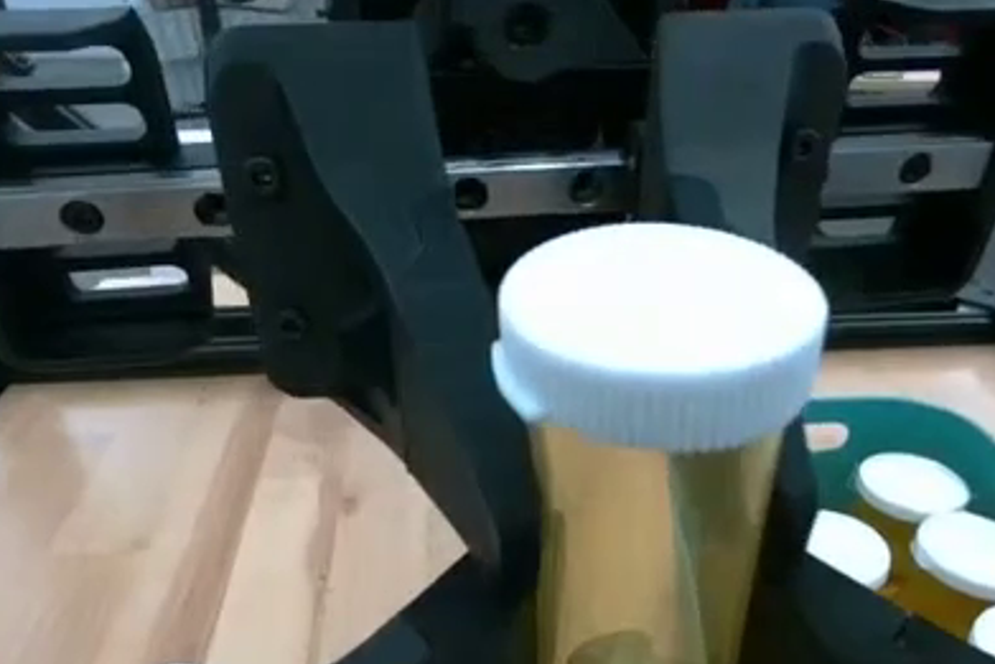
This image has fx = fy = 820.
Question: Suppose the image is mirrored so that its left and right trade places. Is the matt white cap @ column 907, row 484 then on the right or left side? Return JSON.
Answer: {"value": "left"}

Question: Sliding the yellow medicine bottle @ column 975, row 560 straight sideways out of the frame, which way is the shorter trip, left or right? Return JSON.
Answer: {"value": "right"}

